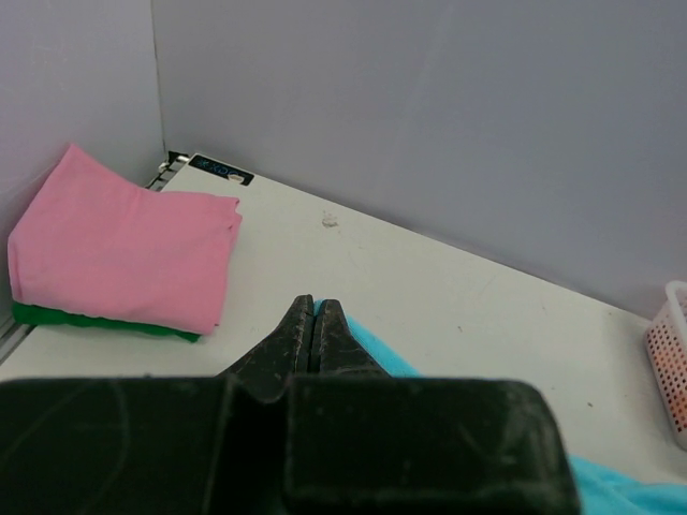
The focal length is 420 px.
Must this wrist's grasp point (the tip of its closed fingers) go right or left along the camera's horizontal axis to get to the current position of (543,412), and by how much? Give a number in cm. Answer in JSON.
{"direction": "right", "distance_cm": 2.2}

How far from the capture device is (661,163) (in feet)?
1.82

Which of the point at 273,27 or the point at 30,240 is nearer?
the point at 30,240

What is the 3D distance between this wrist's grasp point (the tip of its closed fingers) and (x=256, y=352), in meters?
0.06

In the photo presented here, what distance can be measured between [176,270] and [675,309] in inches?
27.42

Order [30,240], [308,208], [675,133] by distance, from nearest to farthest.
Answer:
[30,240] → [675,133] → [308,208]

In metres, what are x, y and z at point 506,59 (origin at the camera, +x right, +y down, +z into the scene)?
(0.212, -0.251, 0.518)

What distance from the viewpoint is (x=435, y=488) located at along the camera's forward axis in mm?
30

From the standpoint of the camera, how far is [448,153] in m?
0.63

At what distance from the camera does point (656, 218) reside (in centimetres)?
61.2

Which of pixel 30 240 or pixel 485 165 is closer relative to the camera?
pixel 30 240

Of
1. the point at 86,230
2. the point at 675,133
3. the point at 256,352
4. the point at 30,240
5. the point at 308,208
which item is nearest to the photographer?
the point at 256,352

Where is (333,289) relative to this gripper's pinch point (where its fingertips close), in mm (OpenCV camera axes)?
(2, 23, 469)

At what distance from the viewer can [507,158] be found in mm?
608

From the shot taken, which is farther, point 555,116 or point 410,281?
point 410,281

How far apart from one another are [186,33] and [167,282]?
0.36 meters

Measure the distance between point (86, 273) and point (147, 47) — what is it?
1.110 ft

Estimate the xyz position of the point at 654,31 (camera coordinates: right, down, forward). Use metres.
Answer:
(0.352, -0.254, 0.461)

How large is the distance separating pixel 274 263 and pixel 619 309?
605 mm

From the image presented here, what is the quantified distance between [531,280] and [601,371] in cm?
17.7

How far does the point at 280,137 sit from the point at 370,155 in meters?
0.15

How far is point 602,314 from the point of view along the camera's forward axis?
71.4 centimetres

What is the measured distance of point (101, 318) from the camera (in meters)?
0.50

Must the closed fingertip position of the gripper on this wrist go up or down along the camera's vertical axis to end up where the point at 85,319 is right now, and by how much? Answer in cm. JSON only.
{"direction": "down", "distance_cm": 5.1}

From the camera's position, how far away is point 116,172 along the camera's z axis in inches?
24.50

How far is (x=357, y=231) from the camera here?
27.82 inches

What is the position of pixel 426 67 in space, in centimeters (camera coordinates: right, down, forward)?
(11.9, -25.4, 54.7)
